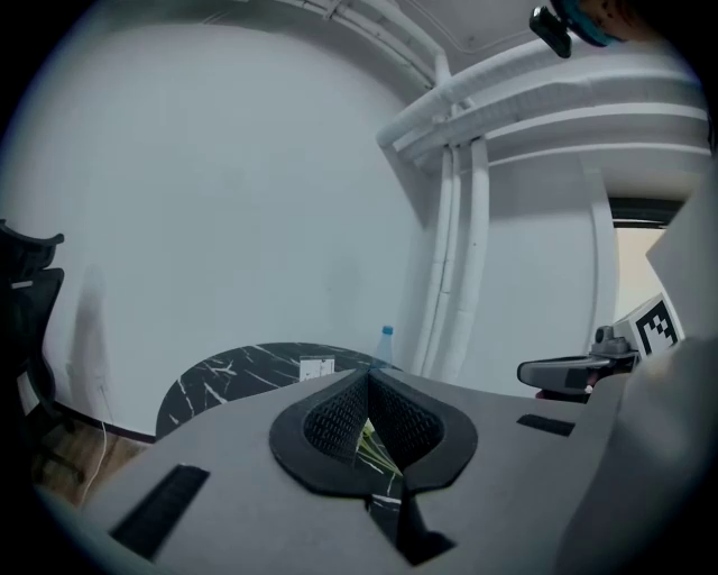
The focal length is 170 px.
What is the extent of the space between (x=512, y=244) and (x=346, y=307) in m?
0.954

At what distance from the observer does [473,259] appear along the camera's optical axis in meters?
0.660

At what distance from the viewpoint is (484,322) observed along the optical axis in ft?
2.571

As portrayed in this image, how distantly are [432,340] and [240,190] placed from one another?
3.712 feet

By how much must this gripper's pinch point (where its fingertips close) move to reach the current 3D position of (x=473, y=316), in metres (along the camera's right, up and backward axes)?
(0.485, -0.078, -0.552)

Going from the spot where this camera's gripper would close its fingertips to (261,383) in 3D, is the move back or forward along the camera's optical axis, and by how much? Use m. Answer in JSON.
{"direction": "forward", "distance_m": 0.306}

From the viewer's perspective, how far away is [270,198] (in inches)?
25.83

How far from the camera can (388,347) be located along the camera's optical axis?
46.8cm

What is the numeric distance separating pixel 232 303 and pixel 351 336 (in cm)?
62.3

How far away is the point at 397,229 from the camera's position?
1.058 metres

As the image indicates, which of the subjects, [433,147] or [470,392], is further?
[433,147]

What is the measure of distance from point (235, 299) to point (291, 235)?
0.374 meters

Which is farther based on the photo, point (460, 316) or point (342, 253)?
point (342, 253)

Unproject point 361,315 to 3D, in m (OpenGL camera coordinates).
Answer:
(-0.001, -0.165, -0.965)

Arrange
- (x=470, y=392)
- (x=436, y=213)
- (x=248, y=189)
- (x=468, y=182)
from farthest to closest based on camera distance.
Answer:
(x=436, y=213) → (x=468, y=182) → (x=248, y=189) → (x=470, y=392)

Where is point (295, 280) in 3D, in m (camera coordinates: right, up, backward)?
(-0.308, 0.029, -0.756)

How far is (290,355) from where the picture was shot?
2.082 ft

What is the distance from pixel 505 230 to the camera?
0.732m

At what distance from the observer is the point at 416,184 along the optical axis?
1121 mm

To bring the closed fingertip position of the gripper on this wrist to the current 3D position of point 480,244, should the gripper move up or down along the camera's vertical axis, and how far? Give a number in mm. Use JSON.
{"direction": "up", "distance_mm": 240}

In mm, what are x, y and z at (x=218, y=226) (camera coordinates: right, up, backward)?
(-593, 248, -555)

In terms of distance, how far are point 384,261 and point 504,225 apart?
0.724 meters

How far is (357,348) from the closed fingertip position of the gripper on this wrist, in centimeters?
91.4

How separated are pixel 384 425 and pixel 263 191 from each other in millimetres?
872

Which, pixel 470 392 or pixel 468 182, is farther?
pixel 468 182

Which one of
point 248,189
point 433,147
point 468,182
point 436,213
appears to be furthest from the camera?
point 436,213

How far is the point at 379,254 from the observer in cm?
100.0
